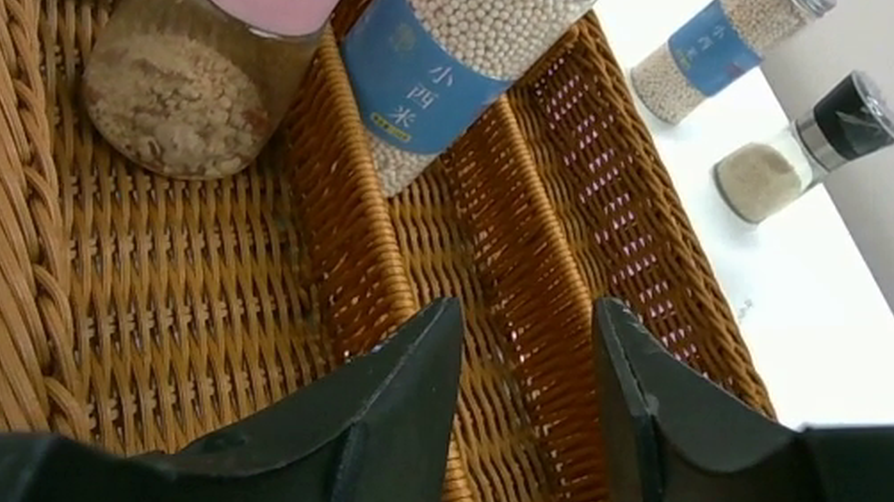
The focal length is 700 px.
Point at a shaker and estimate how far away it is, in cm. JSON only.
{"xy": [850, 123], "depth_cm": 49.8}
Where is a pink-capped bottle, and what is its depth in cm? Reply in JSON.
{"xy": [200, 57], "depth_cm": 21.2}
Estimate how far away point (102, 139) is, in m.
0.24
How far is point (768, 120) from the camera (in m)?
0.73
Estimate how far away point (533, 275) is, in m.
0.30
